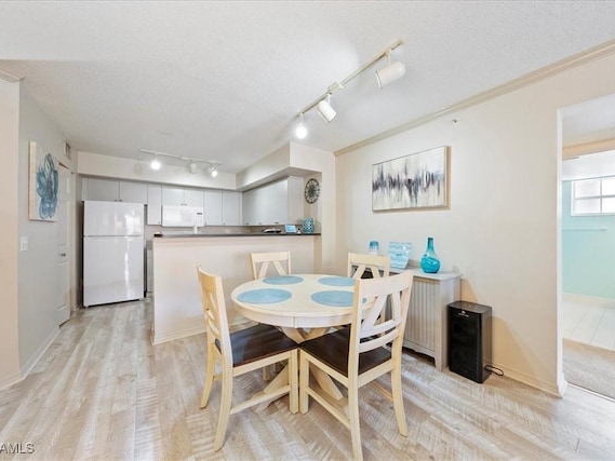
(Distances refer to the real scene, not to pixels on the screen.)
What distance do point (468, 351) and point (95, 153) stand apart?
518 cm

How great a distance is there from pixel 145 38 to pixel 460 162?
254cm

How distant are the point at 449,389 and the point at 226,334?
1.64 m

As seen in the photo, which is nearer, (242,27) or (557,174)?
(242,27)

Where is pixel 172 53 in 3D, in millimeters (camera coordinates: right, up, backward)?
(-876, 1148, -1621)

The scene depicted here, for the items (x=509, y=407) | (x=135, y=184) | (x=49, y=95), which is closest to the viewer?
(x=509, y=407)

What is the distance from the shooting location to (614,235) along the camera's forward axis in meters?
3.62

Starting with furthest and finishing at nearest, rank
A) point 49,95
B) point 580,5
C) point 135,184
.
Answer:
1. point 135,184
2. point 49,95
3. point 580,5

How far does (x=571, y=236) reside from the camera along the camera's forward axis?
405 cm

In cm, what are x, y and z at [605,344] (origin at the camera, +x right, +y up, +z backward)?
(287, -110, -245)

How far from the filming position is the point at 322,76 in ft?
6.11

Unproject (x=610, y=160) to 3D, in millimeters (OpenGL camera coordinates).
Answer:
(3540, 820, -2981)

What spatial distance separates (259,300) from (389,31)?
5.76 ft

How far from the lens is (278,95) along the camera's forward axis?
7.02 ft

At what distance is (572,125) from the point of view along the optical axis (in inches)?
80.0

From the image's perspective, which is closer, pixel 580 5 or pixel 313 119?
pixel 580 5

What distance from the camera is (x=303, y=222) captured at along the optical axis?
3.76 metres

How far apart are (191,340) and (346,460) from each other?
196cm

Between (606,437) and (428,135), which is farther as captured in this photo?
(428,135)

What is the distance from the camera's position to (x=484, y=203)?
2138mm

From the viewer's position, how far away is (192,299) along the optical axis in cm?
278

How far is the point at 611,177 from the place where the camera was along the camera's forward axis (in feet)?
12.2

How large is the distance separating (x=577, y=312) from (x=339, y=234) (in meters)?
3.30
